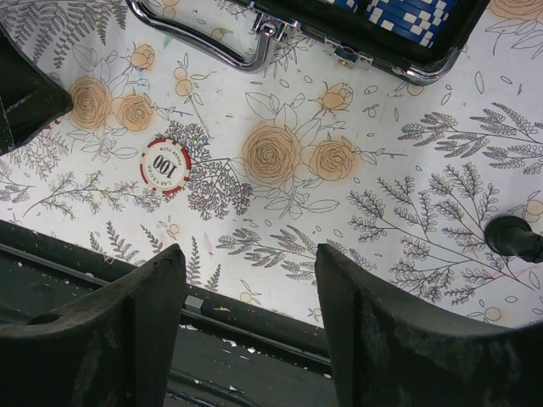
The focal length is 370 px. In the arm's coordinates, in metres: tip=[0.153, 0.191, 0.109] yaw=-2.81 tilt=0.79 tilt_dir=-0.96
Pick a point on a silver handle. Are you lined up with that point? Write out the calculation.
Silver handle: at (267, 30)
Spot straight below the gripper: (293, 215)
Error right in the image ≈ -0.010 m
Error up in the image ≈ 0.111 m
Image right, in the arm's axes = (cos(yaw), sin(yaw)) = (cos(-2.81), sin(-2.81)) = (-0.946, -0.326)
Image up, in the arm's axes = (-sin(yaw), cos(yaw)) = (0.326, -0.946)
Move = error right × image right + error up × image up = -0.010 × (-0.946, -0.326) + 0.111 × (0.326, -0.946) = (0.046, -0.102) m
Target = tip + move = (0.153, 0.191) + (0.046, -0.102) = (0.199, 0.089) m
Distance to move = √(0.046² + (-0.102)²) = 0.112 m
Lined up (within 0.02 m)? 0.112 ≥ 0.02, so no
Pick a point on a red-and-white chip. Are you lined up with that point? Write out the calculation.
Red-and-white chip: at (165, 156)
Spot straight below the gripper: (293, 215)
Error right in the image ≈ -0.093 m
Error up in the image ≈ 0.040 m
Image right, in the arm's axes = (cos(yaw), sin(yaw)) = (cos(-2.81), sin(-2.81)) = (-0.946, -0.326)
Image up, in the arm's axes = (-sin(yaw), cos(yaw)) = (0.326, -0.946)
Move = error right × image right + error up × image up = -0.093 × (-0.946, -0.326) + 0.040 × (0.326, -0.946) = (0.101, -0.008) m
Target = tip + move = (0.153, 0.191) + (0.101, -0.008) = (0.254, 0.183) m
Distance to move = √(0.101² + (-0.008)²) = 0.101 m
Lined up (within 0.02 m)? 0.101 ≥ 0.02, so no
